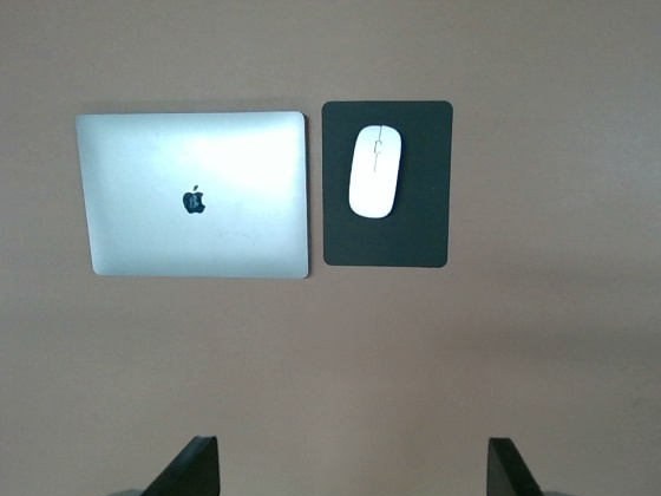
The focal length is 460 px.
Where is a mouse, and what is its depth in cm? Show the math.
Position in the image: (375, 160)
Opposite edges: (368, 217), (381, 125)
Size in pixels = sqrt((381 - 368)^2 + (217 - 125)^2) = 93 px
Physical size: about 11.5 cm
Distance from the camera = focal length * physical size / size in pixels = 460 * 11.5 / 93 = 56.9 cm
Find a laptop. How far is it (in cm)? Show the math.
Position in the image: (195, 195)
Opposite edges: (84, 197), (306, 194)
Size in pixels = sqrt((306 - 84)^2 + (197 - 194)^2) = 222 px
Physical size: about 30.5 cm
Distance from the camera = focal length * physical size / size in pixels = 460 * 30.5 / 222 = 63.2 cm
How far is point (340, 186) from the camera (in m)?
0.59
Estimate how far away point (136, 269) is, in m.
0.63
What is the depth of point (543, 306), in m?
0.61
